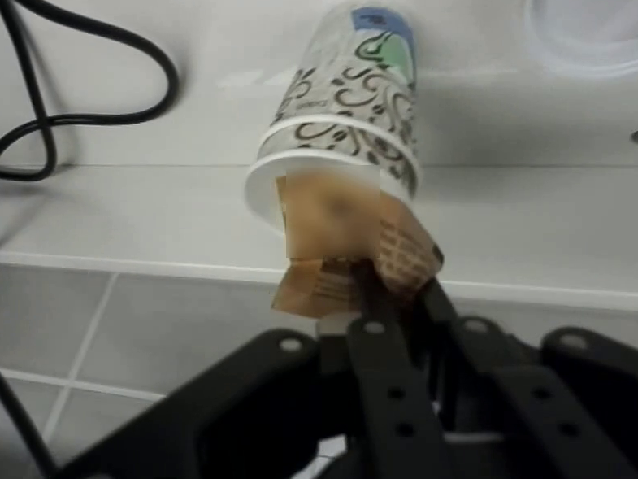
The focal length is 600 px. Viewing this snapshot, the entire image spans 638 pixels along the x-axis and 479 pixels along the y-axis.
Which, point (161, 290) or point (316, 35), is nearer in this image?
point (316, 35)

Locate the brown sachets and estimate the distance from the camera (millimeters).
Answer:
(332, 213), 156 millimeters

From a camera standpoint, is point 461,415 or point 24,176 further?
point 24,176

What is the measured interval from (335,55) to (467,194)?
180 mm

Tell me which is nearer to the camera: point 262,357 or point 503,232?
point 262,357

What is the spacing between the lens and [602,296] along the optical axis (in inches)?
15.26

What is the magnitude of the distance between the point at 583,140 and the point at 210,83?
0.262 m

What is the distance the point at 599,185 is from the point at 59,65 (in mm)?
403

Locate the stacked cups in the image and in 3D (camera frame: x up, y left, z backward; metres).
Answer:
(360, 84), at (0.077, -0.020, -0.295)

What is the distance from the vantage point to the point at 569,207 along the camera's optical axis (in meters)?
0.421

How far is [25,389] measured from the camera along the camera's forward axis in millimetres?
457

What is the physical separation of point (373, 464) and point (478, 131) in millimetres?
372

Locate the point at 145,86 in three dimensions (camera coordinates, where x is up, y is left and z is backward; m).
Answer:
(0.117, 0.132, -0.446)

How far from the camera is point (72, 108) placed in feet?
1.596

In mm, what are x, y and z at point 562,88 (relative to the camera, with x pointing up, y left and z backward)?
(94, -150, -377)

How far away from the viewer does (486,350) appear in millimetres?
120

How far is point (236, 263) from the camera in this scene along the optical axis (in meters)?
0.460

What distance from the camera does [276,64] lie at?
40.3cm

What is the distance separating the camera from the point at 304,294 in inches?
6.44
